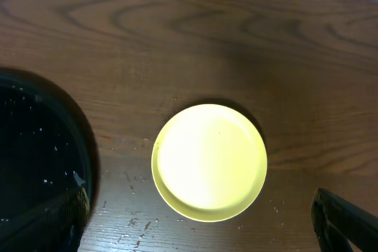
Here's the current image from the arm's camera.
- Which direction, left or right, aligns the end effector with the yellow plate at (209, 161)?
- Right.
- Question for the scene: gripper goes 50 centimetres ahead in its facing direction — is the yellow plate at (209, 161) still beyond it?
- nope
